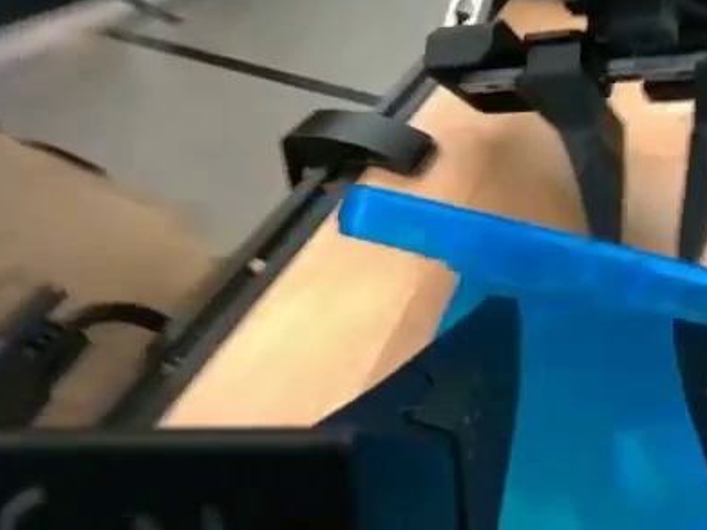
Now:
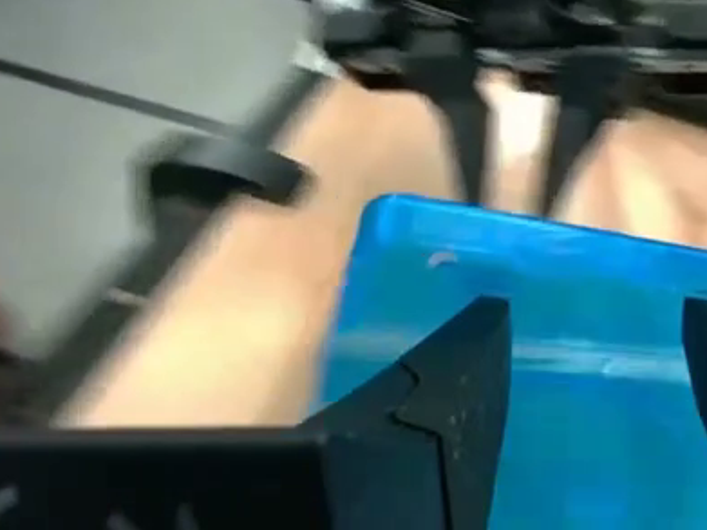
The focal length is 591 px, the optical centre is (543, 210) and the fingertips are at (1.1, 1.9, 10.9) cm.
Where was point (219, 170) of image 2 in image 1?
[350, 143]
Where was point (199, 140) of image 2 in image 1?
[334, 114]
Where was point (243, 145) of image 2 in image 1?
[378, 118]
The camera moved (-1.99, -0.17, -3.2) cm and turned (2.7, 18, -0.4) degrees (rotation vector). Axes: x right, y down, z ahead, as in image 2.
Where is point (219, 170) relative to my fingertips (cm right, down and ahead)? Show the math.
Match in image 1: (350, 143)
Lens distortion: small
With the camera's turn undone = (350, 143) rotated by (-2.7, -18, 0.4) degrees = (114, 160)
Disparity in x = 114 - 219 = -105 px
Pixels from centre = 114 - 543 = -429 px
Depth = (focal length × move right - pixels from centre × move ahead) / disparity = (591 × (-1.99) - (-429) × (-3.2)) / (-105) = (-1176.09 - 1372.8) / (-105) = -2548.89 / (-105) = 24.3 cm
Right of the camera = (x - centre x) × depth / focal length = (219 - 543) × 24.3 / 591 = -13.3 cm
Down from the camera = (y - centre y) × depth / focal length = (170 - 210) × 24.3 / 591 = -1.6 cm
From the fingertips = (right, down, depth) - fingertips = (-13.3, -1.6, 24.3) - (1.1, 1.9, 10.9) = (-14.4, -3.5, 13.4) cm
Would closing now pinch that exact spot? no
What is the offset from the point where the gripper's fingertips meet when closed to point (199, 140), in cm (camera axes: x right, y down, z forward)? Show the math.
Match in image 1: (334, 114)
Lens distortion: small
With the camera's turn undone = (334, 114) rotated by (-2.7, -18, 0.4) degrees = (93, 125)
Disparity in x = 93 - 199 = -106 px
Pixels from centre = 93 - 543 = -450 px
Depth = (focal length × move right - pixels from centre × move ahead) / disparity = (591 × (-1.99) - (-450) × (-3.2)) / (-106) = (-1176.09 - 1440) / (-106) = -2616.09 / (-106) = 24.7 cm
Right of the camera = (x - centre x) × depth / focal length = (199 - 543) × 24.7 / 591 = -14.4 cm
Down from the camera = (y - centre y) × depth / focal length = (140 - 210) × 24.7 / 591 = -2.9 cm
From the fingertips = (right, down, depth) - fingertips = (-14.4, -2.9, 24.7) - (1.1, 1.9, 10.9) = (-15.5, -4.8, 13.8) cm
Would closing now pinch that exact spot? no
